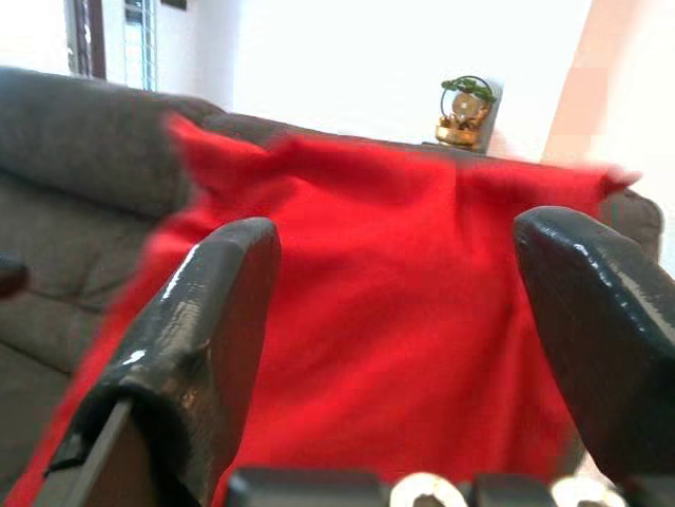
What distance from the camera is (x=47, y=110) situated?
764 millimetres

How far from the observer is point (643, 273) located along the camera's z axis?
65mm

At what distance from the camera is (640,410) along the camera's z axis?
6.1 cm

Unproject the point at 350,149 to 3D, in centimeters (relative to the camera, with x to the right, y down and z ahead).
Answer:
(0.9, -5.8, 25.5)

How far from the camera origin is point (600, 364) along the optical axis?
6.9 centimetres

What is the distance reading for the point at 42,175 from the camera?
792mm

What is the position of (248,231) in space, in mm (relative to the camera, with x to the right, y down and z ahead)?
(-17, -3, 84)

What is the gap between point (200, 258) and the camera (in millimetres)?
71

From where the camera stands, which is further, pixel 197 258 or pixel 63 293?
pixel 63 293

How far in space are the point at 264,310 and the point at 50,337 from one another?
34.06 inches

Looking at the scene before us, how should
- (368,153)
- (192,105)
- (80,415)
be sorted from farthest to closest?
(192,105)
(368,153)
(80,415)

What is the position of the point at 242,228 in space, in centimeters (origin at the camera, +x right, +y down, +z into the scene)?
(-1.9, -0.4, 8.5)

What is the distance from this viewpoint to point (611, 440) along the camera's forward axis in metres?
0.067

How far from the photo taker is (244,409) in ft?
0.241

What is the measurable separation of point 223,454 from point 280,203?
0.197m

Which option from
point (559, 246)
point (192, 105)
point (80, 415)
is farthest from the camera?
point (192, 105)

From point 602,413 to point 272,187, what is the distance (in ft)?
0.742

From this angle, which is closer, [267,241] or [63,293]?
[267,241]

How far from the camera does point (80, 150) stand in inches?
29.29

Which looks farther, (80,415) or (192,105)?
(192,105)

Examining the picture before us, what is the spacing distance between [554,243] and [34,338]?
932mm

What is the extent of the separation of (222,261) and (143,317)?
0.015 meters

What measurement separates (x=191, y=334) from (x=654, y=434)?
0.216 ft
